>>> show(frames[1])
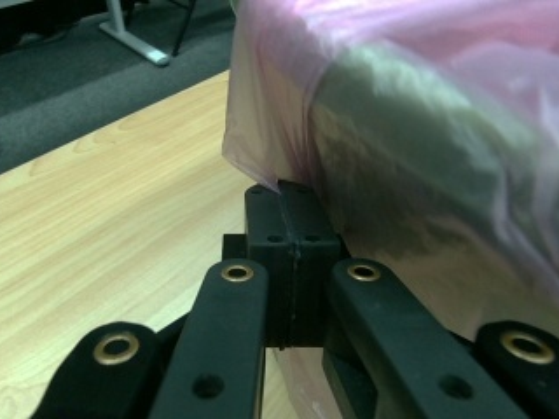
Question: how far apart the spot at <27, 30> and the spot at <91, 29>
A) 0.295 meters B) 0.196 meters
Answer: A

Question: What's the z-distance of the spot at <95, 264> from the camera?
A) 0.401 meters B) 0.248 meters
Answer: B

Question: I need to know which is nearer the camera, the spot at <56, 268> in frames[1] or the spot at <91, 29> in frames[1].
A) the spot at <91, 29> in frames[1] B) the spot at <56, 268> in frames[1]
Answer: B

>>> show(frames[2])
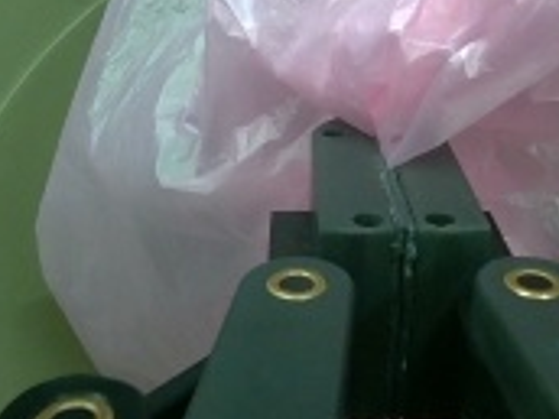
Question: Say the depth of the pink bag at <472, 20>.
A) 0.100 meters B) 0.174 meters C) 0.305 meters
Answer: A

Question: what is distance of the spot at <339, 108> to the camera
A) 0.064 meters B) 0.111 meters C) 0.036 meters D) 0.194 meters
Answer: B

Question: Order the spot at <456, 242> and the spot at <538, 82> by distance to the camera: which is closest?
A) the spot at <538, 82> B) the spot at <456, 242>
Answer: B

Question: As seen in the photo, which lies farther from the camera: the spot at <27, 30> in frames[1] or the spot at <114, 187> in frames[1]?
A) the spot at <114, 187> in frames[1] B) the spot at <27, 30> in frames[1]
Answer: B

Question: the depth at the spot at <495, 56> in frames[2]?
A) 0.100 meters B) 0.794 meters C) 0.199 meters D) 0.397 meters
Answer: A

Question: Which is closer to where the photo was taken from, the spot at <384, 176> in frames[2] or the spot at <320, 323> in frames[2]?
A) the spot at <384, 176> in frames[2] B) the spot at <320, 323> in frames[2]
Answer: B

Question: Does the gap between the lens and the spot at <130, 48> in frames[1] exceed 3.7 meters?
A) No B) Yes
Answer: A

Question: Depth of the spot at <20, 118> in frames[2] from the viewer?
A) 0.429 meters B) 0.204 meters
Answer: B

